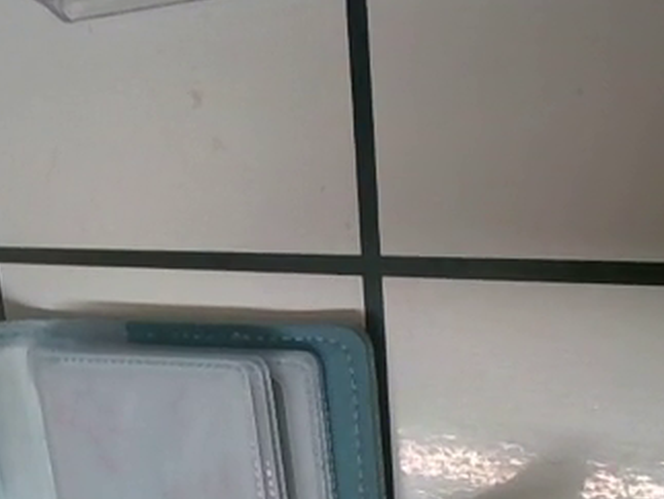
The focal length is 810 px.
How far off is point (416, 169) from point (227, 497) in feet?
0.250

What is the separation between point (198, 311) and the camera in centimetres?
17.1

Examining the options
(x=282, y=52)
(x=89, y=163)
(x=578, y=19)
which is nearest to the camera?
(x=578, y=19)

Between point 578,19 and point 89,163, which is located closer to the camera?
point 578,19

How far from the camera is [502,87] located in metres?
0.134

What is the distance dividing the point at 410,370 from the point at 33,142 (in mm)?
98

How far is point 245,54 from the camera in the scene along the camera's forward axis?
0.507ft

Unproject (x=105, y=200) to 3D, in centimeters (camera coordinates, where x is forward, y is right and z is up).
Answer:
(17.6, -4.9, 1.0)

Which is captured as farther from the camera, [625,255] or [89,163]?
[89,163]

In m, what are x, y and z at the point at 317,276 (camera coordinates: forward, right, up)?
(0.156, -0.003, -0.005)

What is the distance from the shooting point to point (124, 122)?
0.170m

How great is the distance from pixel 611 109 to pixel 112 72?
3.91 inches

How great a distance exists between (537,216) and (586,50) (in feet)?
0.091

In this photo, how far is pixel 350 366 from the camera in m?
0.153

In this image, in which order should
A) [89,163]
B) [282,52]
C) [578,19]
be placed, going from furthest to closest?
1. [89,163]
2. [282,52]
3. [578,19]

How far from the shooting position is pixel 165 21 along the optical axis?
162 mm

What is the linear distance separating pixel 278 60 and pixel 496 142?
4.4 centimetres

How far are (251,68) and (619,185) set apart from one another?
0.070m

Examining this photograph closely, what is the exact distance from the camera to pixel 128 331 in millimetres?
179

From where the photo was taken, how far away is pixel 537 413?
0.142 meters

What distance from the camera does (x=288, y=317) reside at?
0.161 meters

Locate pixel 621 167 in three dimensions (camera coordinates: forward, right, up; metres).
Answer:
(0.128, 0.046, 0.013)
